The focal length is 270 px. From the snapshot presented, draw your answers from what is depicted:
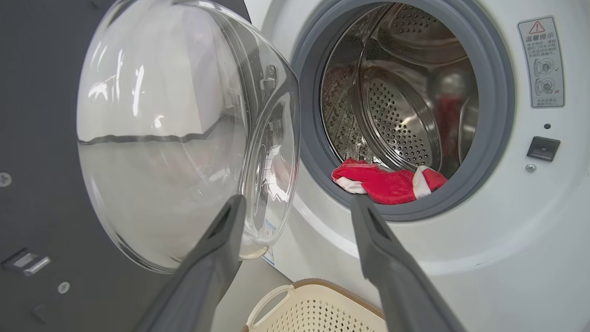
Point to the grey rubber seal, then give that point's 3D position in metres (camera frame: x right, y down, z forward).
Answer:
(501,100), at (0.205, -0.065, 0.259)

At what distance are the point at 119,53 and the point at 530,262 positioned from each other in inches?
16.34

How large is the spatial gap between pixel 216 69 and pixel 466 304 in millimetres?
407

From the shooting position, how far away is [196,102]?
21.3cm

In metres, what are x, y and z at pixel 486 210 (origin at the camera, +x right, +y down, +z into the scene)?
(0.220, 0.051, 0.305)

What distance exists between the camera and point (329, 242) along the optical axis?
493 millimetres

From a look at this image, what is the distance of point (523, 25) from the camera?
0.229 metres

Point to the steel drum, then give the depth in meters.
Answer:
(404, 100), 0.680 meters

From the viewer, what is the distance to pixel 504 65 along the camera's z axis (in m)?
0.248

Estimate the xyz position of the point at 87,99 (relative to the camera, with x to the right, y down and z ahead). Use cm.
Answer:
(-12.8, -4.1, 15.6)

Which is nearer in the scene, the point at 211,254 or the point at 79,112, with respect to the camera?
the point at 211,254

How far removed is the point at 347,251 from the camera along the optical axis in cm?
46.9

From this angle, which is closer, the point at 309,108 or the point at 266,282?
the point at 309,108

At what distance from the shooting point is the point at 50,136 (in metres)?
0.139

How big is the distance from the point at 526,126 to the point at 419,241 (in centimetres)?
19.8

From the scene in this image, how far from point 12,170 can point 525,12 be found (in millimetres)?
385

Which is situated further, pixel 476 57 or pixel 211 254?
pixel 476 57

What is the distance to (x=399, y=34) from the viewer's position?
1.966ft

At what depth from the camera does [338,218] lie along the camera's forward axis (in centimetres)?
48.2
